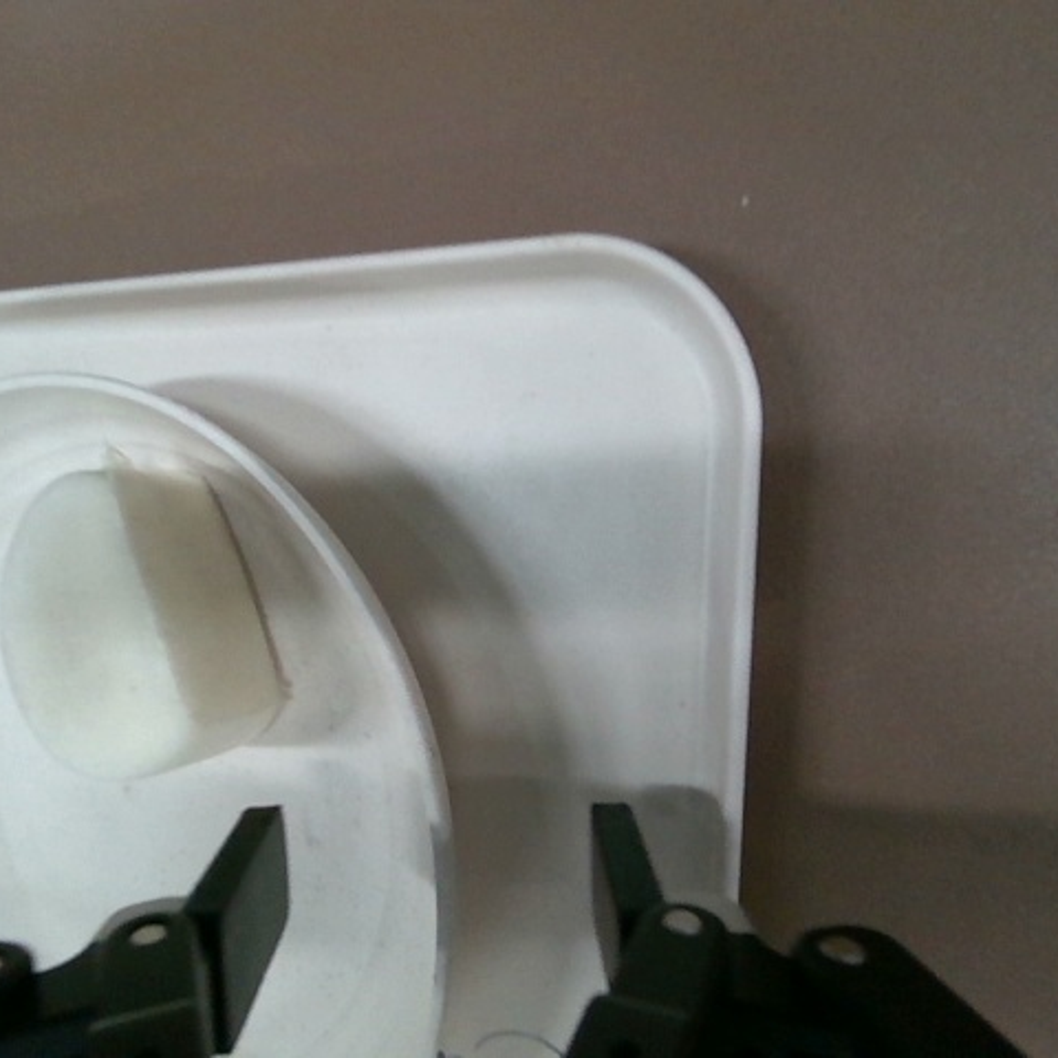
The span of the bun located at (144,627) from edge to edge is 5.2cm.
The depth of the tray located at (600,419) is 16.2cm.
